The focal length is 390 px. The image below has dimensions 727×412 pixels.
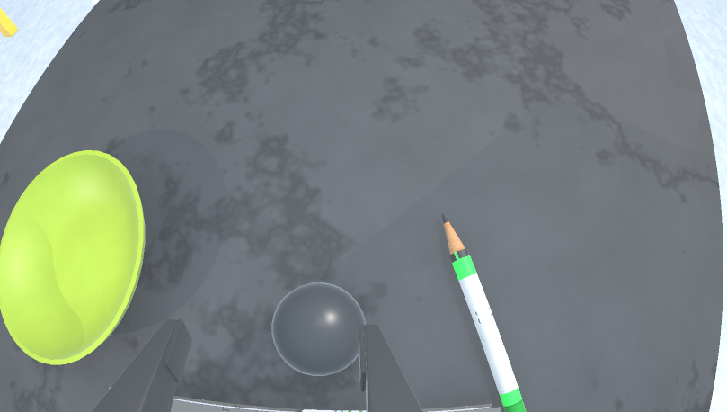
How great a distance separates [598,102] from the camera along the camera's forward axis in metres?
0.235

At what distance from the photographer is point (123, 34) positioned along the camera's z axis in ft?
0.941

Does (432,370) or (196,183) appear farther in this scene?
(196,183)

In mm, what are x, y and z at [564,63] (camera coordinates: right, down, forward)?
(149, -106, 248)

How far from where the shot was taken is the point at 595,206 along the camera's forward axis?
206mm

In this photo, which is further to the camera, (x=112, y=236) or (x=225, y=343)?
(x=112, y=236)

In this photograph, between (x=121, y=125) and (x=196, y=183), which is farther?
(x=121, y=125)

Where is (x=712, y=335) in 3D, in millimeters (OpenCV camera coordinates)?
(226, 83, 169)

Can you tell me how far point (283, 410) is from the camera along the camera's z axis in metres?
0.173

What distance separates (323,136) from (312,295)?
108mm

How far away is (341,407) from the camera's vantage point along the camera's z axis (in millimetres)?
174

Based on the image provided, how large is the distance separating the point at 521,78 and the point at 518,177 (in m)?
0.078

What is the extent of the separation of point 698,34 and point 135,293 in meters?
2.496

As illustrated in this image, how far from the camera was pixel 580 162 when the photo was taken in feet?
0.714

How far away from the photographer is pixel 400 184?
0.711ft

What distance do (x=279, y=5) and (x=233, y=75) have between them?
7.8 centimetres

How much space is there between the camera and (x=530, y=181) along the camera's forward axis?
0.214 m
